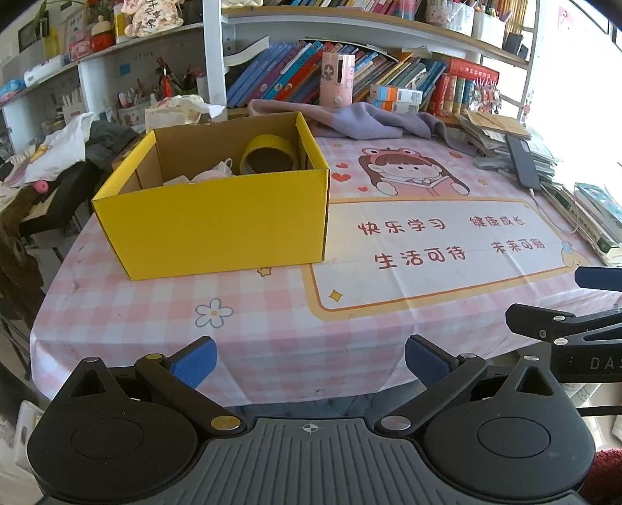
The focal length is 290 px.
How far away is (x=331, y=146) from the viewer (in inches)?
22.99

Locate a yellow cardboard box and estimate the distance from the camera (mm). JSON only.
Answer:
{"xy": [218, 229], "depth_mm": 272}

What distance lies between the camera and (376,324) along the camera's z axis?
27.7cm

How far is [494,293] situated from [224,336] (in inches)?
12.37

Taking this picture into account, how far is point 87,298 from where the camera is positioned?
0.276 meters

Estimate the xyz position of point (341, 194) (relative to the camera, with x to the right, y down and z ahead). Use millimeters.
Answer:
(46, -115, 441)

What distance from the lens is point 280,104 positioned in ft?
1.917

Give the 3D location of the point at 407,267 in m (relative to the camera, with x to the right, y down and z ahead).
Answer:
(0.113, -0.002, 0.334)

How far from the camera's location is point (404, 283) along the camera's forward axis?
1.034ft

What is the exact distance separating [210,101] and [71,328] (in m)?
0.588

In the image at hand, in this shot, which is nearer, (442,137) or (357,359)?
(357,359)

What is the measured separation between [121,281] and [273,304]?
195 mm

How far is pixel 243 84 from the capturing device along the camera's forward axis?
2.108 ft

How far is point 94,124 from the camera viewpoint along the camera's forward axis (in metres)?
0.496

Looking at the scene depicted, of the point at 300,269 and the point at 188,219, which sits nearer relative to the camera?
the point at 188,219

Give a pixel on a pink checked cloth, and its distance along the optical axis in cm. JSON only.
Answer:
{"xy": [271, 310], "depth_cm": 28.4}

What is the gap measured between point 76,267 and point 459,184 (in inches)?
26.53

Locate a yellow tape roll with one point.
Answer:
(268, 153)

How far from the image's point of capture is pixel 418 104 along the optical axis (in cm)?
68.6

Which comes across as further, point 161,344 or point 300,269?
point 300,269
